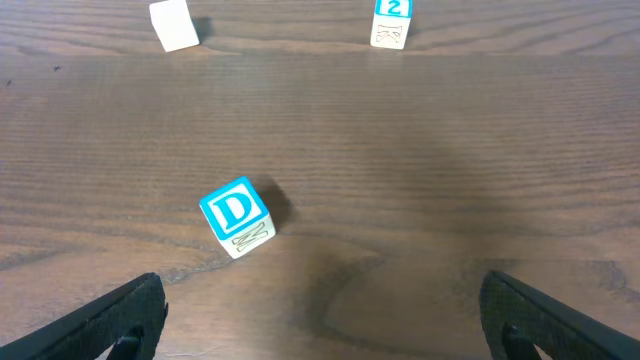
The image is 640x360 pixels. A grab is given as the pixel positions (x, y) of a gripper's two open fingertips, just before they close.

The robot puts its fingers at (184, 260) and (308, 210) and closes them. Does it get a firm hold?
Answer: Yes

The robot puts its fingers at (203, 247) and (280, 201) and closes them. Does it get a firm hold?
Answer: Yes

